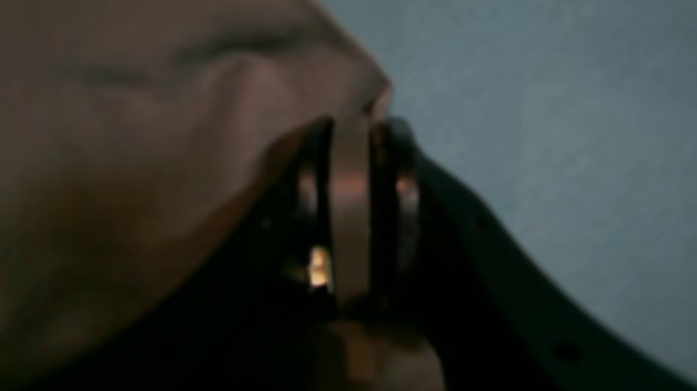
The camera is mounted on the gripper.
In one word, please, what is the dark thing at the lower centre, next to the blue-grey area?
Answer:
Gripper
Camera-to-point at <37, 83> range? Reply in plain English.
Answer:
It's 12.2 cm away.
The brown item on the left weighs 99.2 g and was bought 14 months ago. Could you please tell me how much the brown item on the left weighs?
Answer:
The brown item on the left weighs 99.2 g.
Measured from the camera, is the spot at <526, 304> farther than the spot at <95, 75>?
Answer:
Nope
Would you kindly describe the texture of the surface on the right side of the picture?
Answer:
It looks mostly plain, with a faintly mottled, slightly grainy texture.
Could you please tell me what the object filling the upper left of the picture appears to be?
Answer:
A piece of cloth
